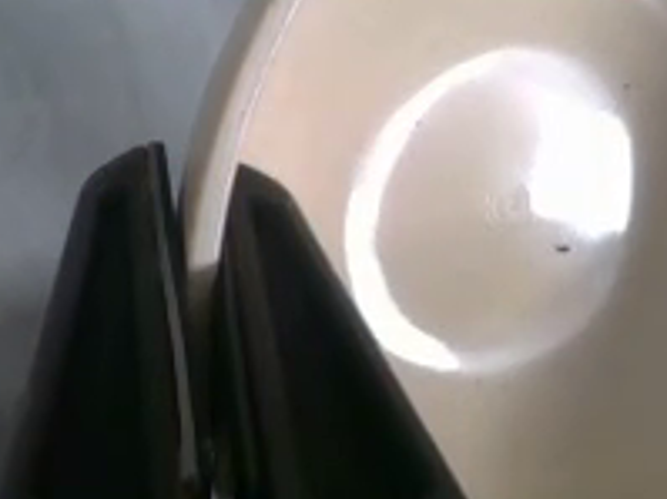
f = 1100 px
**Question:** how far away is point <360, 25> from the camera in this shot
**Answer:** 0.15 m.

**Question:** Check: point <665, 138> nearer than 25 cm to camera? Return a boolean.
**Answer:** True

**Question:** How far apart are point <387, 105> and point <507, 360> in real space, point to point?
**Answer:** 0.05 m.

